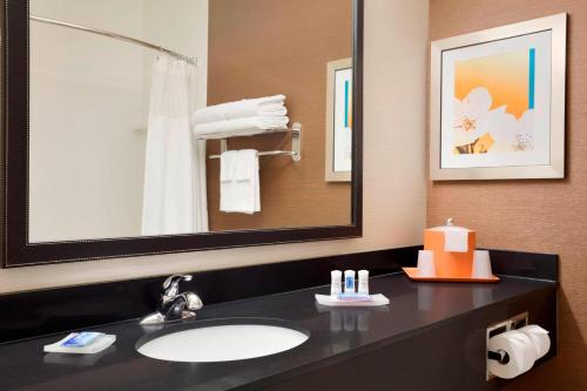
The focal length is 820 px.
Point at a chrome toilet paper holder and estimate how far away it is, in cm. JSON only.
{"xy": [501, 329], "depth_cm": 208.4}
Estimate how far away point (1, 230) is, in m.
1.656
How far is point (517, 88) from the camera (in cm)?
238.0
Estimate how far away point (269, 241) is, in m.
2.090
